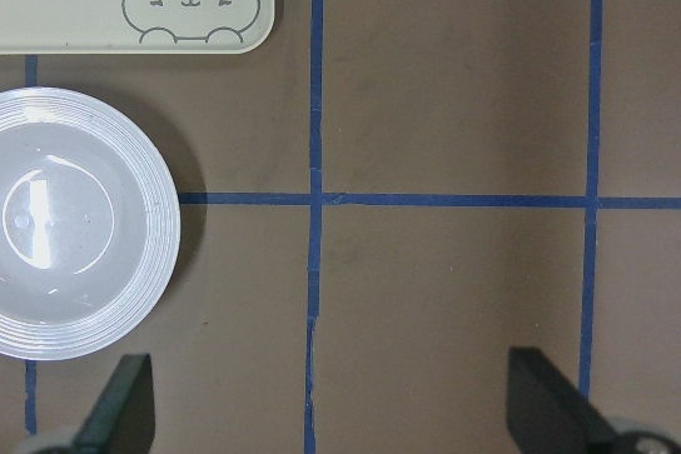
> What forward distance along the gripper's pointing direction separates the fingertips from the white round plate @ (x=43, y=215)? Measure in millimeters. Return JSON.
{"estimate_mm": 337}
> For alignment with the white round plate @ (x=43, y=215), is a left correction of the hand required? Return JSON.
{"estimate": true}
